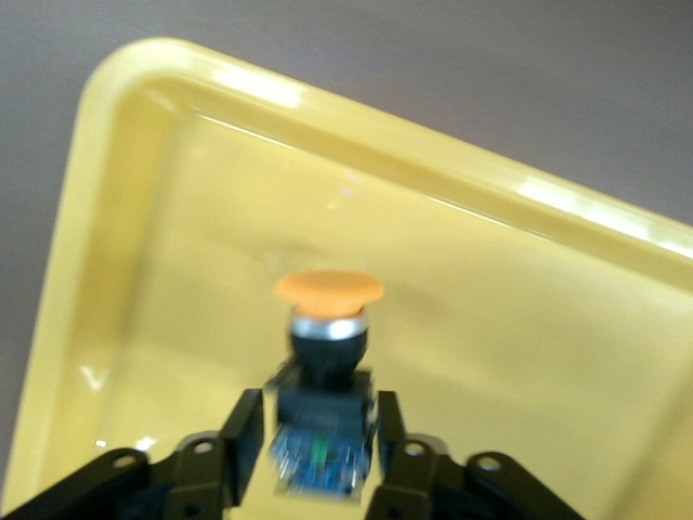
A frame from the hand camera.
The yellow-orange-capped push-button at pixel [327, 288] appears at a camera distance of 0.170 m.
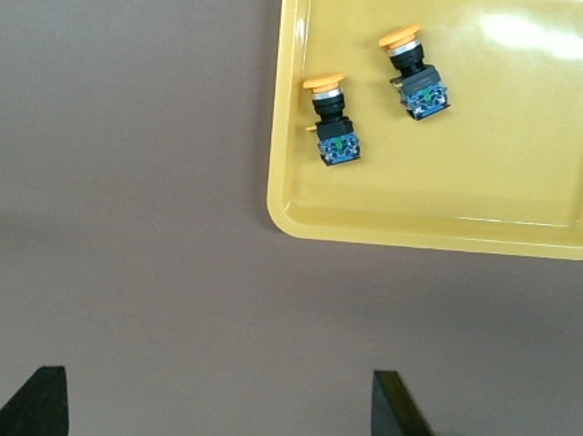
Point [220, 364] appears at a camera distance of 0.562 m.
